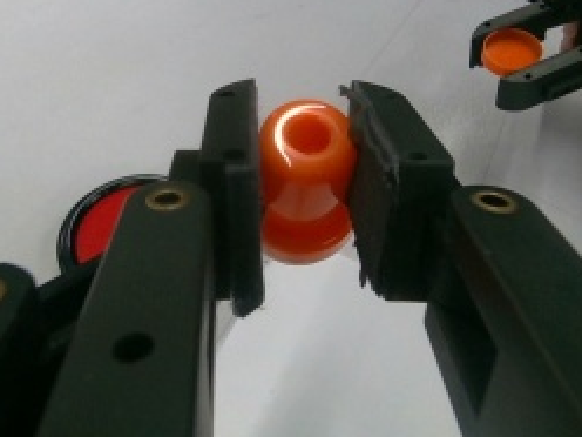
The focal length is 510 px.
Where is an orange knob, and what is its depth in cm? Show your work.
Pixel: (303, 163)
Edges: (308, 99), (308, 261)
Apparent size = 261 - 99 = 162 px
Real size ≈ 3.2 cm
Distance from the camera = focal length · real size / apparent size = 510 · 3.2 / 162 = 10.1 cm
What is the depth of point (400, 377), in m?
0.199
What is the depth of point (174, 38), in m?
0.319
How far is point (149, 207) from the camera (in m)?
0.070
